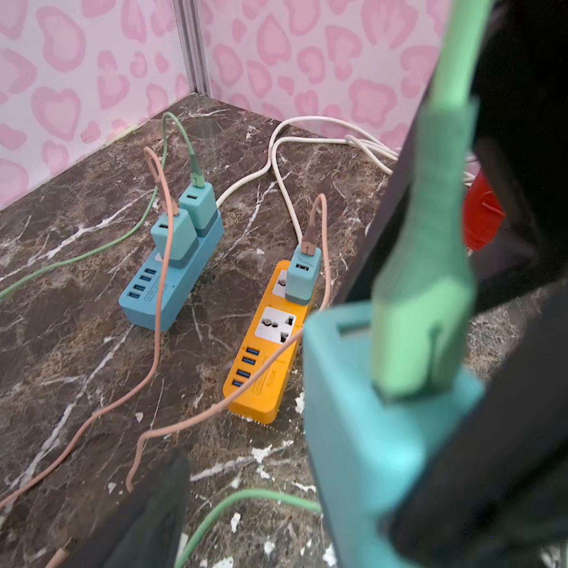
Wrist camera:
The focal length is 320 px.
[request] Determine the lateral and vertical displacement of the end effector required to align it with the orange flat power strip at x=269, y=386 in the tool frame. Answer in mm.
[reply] Move the gripper 29mm left and 116mm down.
